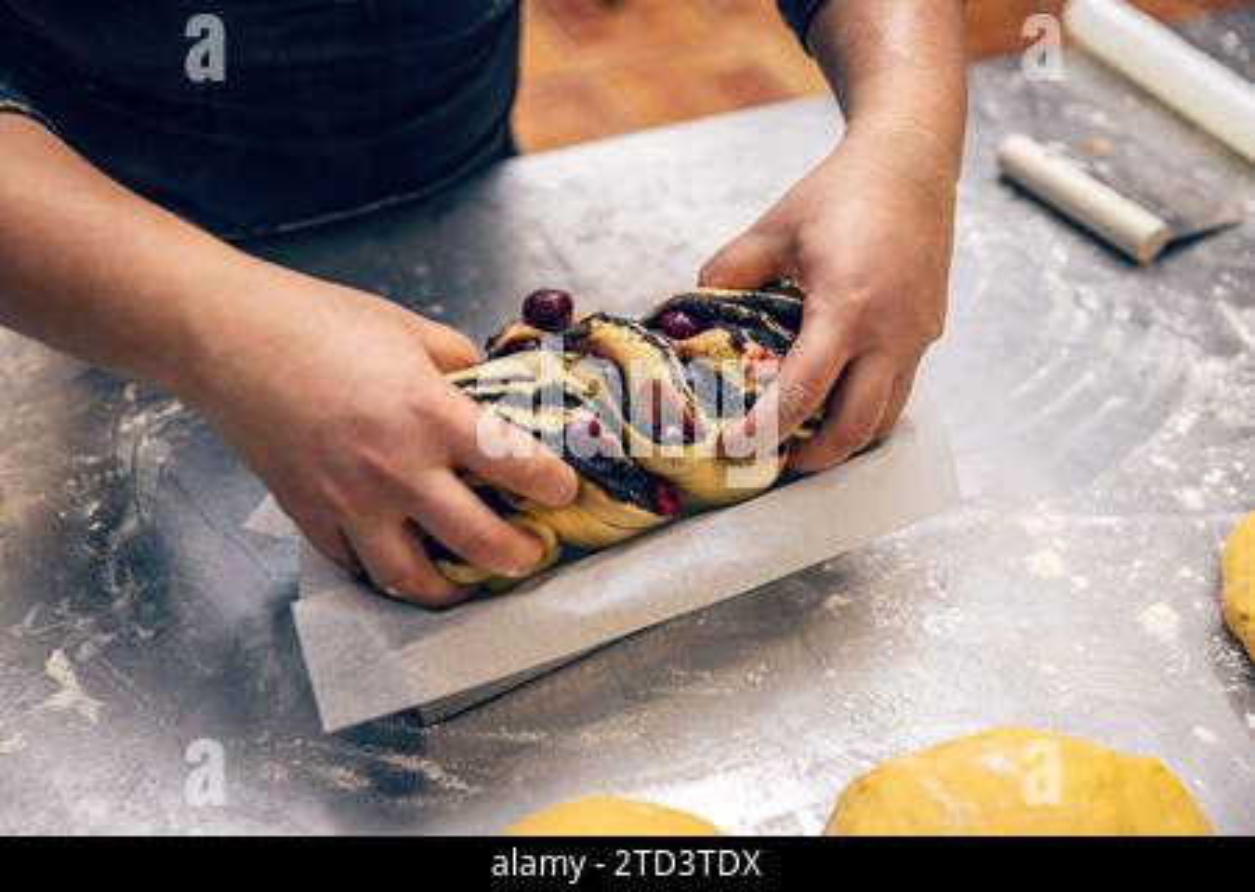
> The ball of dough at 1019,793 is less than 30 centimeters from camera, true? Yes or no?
no
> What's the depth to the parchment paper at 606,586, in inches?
~33.7 inches
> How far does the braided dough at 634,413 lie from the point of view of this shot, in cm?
~84.5 centimeters
